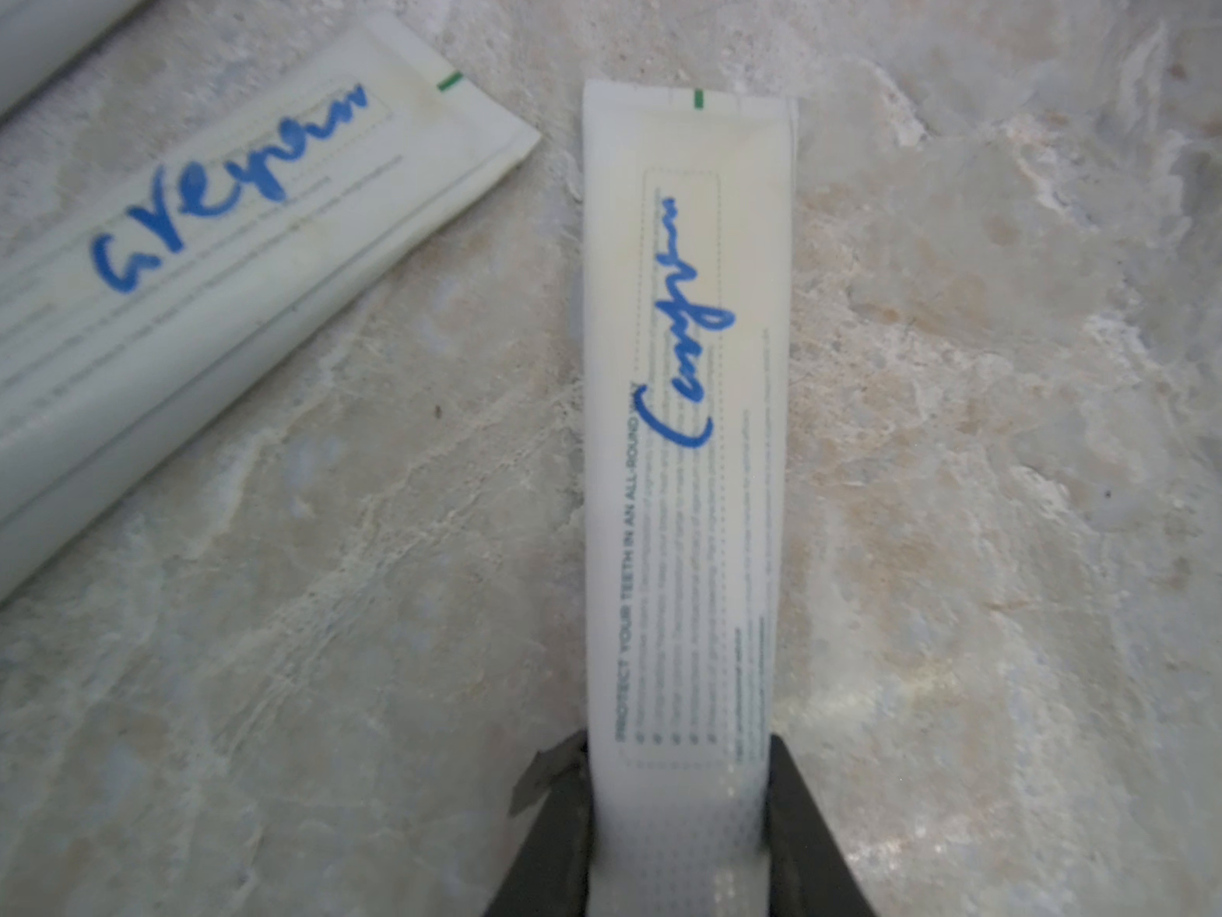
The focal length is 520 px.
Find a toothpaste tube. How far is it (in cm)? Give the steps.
Position in the image: (684, 471)
Opposite edges: (584, 467), (784, 467)
Apparent size = 784 - 584 = 200 px
Physical size ~ 3.5 cm
Distance from the camera = focal length * physical size / apparent size = 520 * 3.5 / 200 = 9.1 cm
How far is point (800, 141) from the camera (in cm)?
12.3
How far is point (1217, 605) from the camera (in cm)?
11.4
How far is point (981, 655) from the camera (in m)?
0.109
